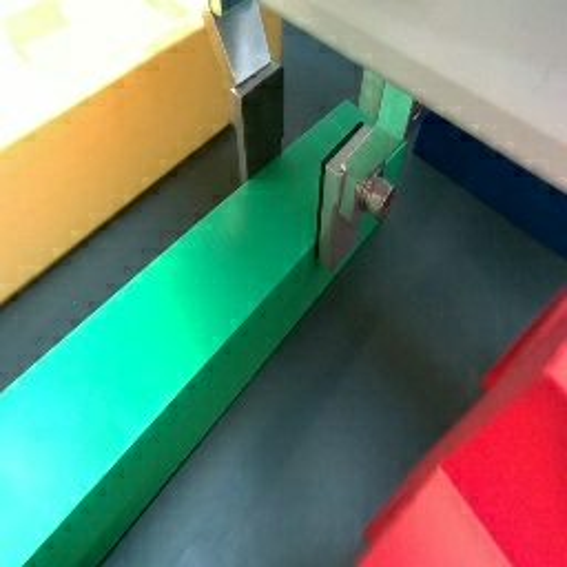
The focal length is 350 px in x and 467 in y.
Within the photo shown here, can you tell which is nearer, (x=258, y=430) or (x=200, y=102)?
(x=258, y=430)

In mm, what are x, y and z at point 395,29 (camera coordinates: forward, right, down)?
(65, 23, -36)

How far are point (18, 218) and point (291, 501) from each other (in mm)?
142

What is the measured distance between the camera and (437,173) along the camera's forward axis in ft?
0.695

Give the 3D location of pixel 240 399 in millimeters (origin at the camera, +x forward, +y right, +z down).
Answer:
(143, -15, 36)

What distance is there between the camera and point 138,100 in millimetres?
164

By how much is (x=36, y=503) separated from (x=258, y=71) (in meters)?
0.135

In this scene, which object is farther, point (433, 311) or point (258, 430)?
point (433, 311)

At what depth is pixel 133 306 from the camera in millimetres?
126

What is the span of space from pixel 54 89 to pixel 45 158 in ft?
0.074

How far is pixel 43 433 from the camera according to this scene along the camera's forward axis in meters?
0.103

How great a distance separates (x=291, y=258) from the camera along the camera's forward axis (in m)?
0.141

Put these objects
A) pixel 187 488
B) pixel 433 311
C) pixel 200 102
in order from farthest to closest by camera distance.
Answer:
pixel 200 102
pixel 433 311
pixel 187 488

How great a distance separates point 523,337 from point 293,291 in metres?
0.092

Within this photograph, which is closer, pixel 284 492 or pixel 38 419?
pixel 38 419

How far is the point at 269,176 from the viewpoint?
16.4 centimetres

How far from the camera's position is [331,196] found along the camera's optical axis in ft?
0.414

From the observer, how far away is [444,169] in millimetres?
209

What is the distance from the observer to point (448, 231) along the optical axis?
190mm

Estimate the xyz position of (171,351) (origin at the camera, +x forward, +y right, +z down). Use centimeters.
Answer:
(11.8, -3.6, 1.7)

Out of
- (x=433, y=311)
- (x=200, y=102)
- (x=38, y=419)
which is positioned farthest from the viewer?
(x=200, y=102)

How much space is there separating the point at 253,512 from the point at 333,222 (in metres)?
0.085

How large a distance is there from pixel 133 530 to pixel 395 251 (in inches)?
5.90
